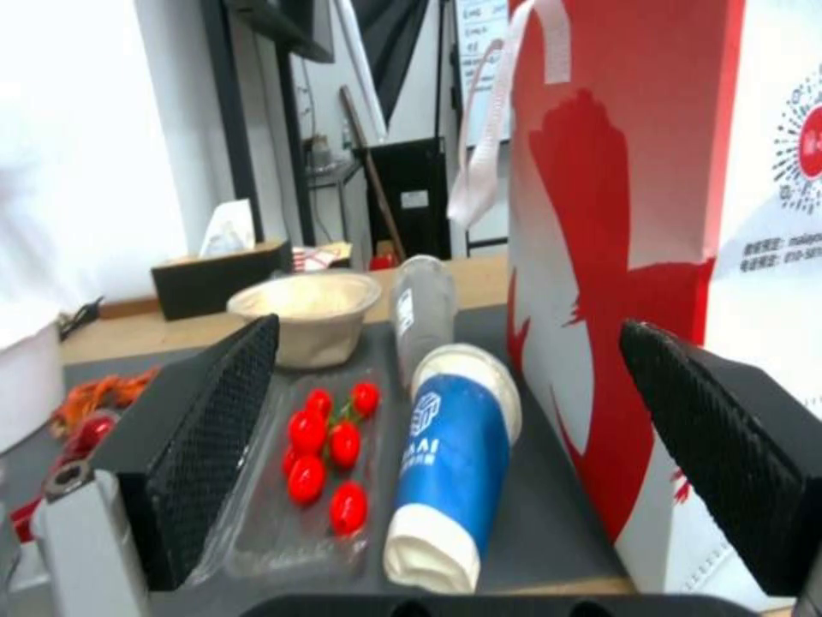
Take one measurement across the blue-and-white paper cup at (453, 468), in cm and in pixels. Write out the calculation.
True size ≈ 7.7 cm
Opposite edges: (401, 460), (506, 477)
Size in pixels = √((506 - 401)² + (477 - 460)²) = 106 px
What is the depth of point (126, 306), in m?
0.81
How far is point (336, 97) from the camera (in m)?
2.41
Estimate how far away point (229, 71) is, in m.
0.87
